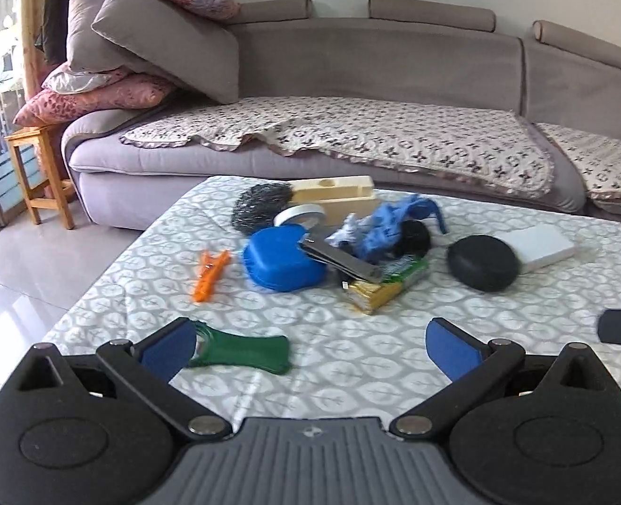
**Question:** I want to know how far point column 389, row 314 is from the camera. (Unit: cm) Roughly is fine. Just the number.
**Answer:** 24

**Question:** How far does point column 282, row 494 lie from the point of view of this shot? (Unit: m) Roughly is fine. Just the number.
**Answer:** 0.04

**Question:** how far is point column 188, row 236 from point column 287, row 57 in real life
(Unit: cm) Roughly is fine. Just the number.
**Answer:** 114

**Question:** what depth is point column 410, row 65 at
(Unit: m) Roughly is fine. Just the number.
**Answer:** 1.13

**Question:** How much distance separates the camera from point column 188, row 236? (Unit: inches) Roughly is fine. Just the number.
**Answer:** 13

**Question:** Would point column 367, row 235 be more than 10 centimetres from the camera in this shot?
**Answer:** yes

